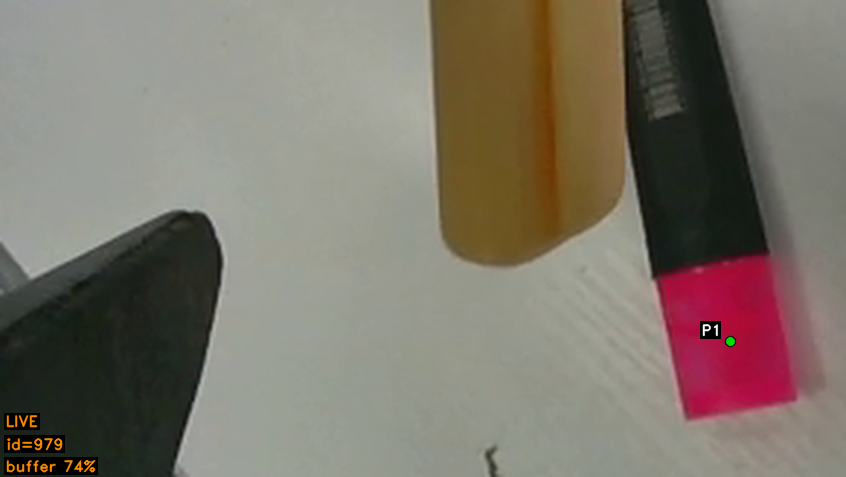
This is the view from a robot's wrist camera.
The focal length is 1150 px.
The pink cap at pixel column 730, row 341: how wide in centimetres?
2.5 centimetres
